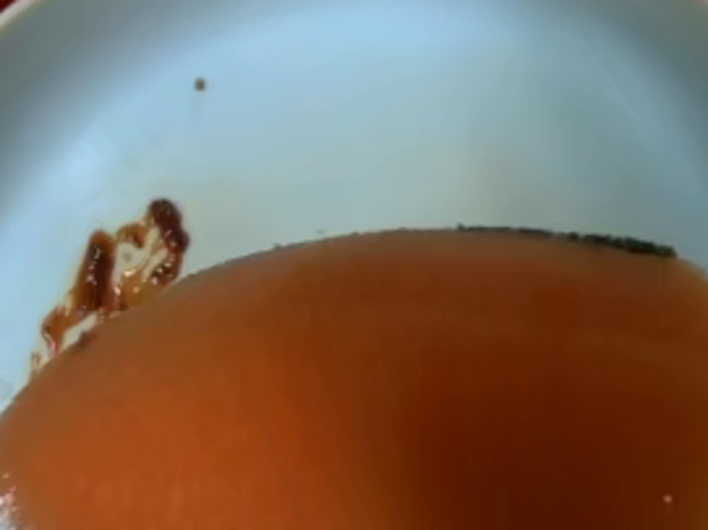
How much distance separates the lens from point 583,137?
0.502 ft

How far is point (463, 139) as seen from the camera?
15.2 centimetres

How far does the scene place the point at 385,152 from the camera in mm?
152

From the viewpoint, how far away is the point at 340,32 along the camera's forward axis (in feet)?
0.481

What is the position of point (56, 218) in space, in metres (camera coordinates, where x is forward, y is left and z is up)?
(0.151, 0.051, 0.008)

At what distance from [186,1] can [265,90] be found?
18mm

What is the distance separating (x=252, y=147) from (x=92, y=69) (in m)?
0.028

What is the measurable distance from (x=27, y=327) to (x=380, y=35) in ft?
0.263

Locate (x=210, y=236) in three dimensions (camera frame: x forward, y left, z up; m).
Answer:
(0.153, 0.025, 0.005)

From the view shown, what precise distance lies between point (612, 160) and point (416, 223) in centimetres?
3.8

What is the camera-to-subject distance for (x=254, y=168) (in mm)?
151

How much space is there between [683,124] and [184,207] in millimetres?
90

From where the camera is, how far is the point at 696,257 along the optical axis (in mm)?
160

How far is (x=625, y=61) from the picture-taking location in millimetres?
148

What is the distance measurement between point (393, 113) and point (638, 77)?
1.71 inches

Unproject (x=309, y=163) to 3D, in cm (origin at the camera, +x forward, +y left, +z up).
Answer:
(15.1, 0.7, 1.7)

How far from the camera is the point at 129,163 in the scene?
15.0 cm

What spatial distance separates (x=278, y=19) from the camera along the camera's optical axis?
0.478 ft
